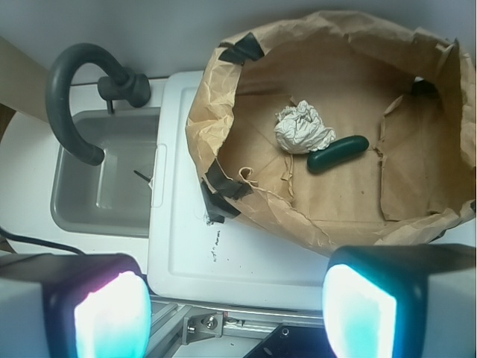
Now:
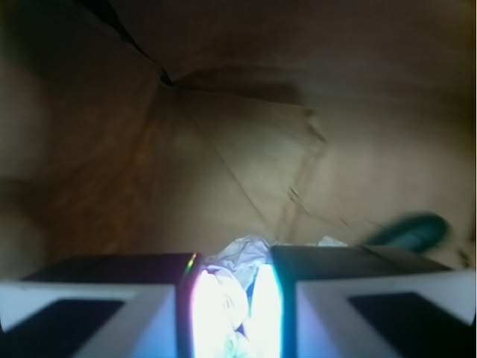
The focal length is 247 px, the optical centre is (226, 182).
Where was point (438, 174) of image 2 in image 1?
[333, 109]
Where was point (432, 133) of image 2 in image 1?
[325, 93]
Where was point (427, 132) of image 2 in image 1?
[323, 93]
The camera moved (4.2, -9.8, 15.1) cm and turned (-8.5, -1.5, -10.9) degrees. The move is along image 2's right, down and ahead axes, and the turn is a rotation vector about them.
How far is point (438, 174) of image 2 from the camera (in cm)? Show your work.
In image 1: (333, 109)
Lens distortion: too large to triangulate
Depth by eye ~ 11.8 cm
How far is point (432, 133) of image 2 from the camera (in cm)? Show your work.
In image 1: (325, 93)
Lens distortion: too large to triangulate
Depth by eye ~ 11.8 cm
